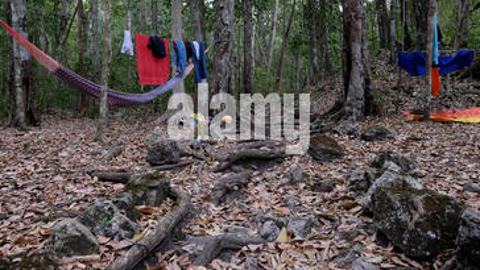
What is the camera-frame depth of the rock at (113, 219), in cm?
213.9
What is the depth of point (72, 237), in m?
1.861
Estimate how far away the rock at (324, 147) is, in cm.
361.9
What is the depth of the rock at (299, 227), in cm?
222.7
